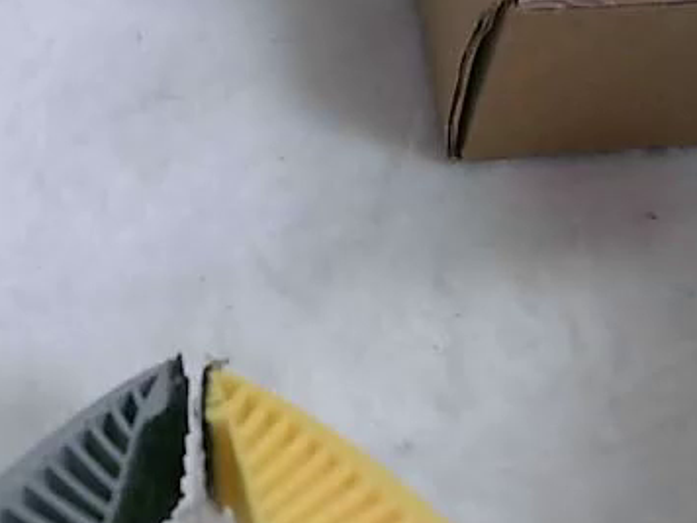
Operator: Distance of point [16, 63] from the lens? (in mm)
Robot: ~205 millimetres
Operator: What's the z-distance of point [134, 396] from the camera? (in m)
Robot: ~0.119 metres
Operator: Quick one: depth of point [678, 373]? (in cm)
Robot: ~18.5 centimetres
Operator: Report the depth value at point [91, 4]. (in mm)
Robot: ~216 millimetres
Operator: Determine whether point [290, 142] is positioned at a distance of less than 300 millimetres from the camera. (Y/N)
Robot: Y
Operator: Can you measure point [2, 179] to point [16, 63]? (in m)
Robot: ~0.033 metres
